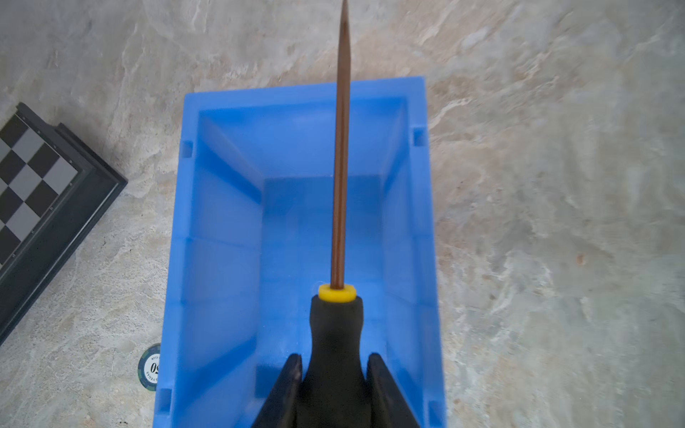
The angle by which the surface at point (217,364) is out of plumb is 1 degree.
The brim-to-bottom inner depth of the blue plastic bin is 10.9 cm.
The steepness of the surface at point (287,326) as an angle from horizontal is 3 degrees.
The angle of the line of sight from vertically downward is 12 degrees.
